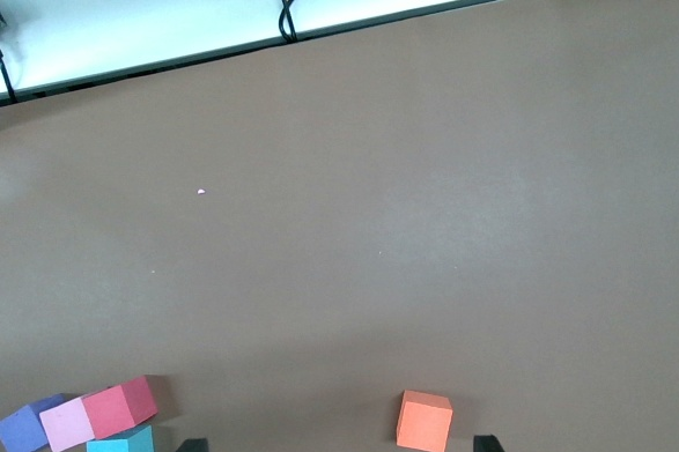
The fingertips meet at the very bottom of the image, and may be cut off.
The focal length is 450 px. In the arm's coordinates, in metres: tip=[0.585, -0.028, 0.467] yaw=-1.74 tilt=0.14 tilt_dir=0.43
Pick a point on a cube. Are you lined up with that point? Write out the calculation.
Cube: at (425, 419)
Spot straight below the gripper: (389, 321)
Offset right in the image ≈ 0.046 m
Offset up in the image ≈ -0.121 m
Image right, in the arm's axes = (cos(yaw), sin(yaw)) = (cos(-1.74), sin(-1.74)) = (-0.168, -0.986)
Image up, in the arm's axes = (-sin(yaw), cos(yaw)) = (0.986, -0.168)
Move = offset right · image right + offset up · image up = 0.046 · (-0.168, -0.986) + (-0.121) · (0.986, -0.168) = (-0.127, -0.025) m
Target = tip + move = (0.585, -0.028) + (-0.127, -0.025) = (0.458, -0.053) m
Length of the move = √((-0.127)² + (-0.025)²) = 0.129 m
Lined up (within 0.02 m)? 0.129 ≥ 0.02, so no
